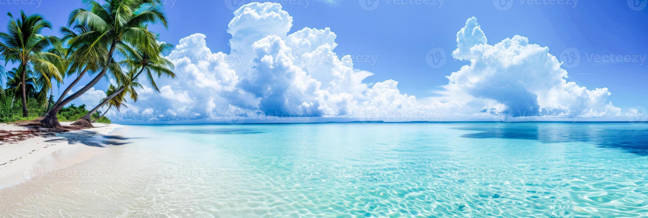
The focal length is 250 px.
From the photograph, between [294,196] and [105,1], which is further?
[105,1]

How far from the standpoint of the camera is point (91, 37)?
49.0 feet

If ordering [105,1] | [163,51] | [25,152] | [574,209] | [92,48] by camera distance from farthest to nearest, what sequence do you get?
[163,51], [105,1], [92,48], [25,152], [574,209]

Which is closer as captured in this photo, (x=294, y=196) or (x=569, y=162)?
(x=294, y=196)

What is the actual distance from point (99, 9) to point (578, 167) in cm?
2481

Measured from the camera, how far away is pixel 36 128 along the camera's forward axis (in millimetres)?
14609

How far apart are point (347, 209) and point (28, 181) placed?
21.5ft

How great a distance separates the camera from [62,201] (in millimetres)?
4176

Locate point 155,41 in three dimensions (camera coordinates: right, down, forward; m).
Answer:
(-11.06, -4.42, 16.09)

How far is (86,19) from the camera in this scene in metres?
14.3

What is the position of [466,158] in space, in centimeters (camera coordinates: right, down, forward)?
(555, 194, 958)

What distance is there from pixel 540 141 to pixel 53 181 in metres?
24.1

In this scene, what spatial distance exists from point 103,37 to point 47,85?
13.0 m

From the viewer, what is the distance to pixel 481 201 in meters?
4.68

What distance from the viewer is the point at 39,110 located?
3228 cm

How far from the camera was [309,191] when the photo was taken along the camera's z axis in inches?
212

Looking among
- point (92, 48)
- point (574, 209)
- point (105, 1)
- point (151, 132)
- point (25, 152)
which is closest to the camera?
point (574, 209)

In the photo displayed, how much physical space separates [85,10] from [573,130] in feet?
170

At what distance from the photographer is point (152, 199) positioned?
15.0 ft

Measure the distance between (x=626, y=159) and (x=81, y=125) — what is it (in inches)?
1481

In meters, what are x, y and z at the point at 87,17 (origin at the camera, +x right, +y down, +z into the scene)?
(-13.58, -5.27, 14.12)

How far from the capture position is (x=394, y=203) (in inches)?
183

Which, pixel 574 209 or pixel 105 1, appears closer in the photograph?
pixel 574 209
